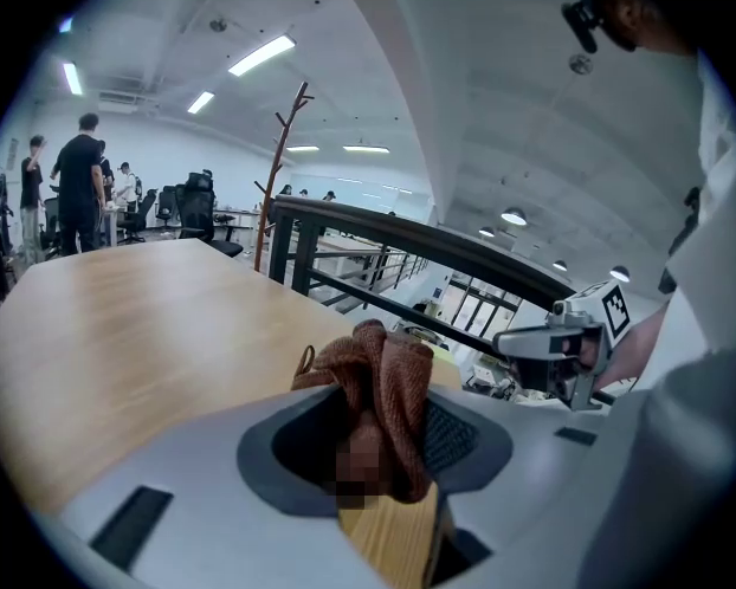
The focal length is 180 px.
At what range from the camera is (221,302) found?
1.090 feet

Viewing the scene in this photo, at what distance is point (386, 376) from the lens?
0.096 metres

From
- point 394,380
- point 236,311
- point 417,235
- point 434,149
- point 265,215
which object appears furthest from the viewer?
point 434,149

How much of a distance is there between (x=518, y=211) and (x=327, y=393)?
3.865 m

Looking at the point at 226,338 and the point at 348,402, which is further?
the point at 226,338

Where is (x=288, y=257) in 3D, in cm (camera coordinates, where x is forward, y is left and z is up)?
(65.5, 31.1, 14.5)

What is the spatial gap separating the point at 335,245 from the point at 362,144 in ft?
11.341

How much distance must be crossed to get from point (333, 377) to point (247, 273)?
0.544 m

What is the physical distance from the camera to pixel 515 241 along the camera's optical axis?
410.2 cm

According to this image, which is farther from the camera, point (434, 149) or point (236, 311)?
point (434, 149)

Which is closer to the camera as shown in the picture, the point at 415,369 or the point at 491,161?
the point at 415,369

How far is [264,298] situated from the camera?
0.403 meters

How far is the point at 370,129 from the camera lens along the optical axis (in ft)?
9.275

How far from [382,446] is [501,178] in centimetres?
453.7

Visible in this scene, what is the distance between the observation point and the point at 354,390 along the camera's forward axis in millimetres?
98

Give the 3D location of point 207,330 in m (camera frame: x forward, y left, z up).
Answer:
(0.249, 0.281, -0.063)

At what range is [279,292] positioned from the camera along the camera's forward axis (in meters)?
0.452

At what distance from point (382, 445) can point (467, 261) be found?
40.5cm

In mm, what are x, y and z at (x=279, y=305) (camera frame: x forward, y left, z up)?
(395, 207, -26)

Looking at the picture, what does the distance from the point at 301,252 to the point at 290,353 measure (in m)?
0.409

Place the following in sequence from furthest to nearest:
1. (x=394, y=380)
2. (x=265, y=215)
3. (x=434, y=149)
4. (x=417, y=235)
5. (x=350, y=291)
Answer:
(x=434, y=149) > (x=265, y=215) > (x=350, y=291) > (x=417, y=235) > (x=394, y=380)

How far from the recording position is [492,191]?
321.7 centimetres

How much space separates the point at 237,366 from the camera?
217 mm
